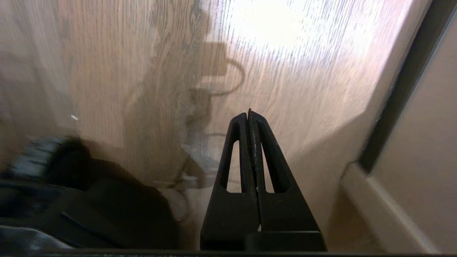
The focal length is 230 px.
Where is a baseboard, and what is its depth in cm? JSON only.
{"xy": [402, 238], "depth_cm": 35.3}
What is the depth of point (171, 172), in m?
0.54
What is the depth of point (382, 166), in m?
0.44
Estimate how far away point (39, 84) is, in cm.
45.1
